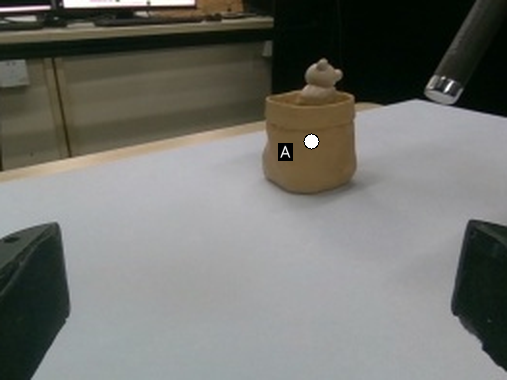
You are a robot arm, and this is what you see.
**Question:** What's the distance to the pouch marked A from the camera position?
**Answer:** About 34.4 cm

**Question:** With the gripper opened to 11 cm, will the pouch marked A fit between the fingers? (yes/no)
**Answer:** Yes

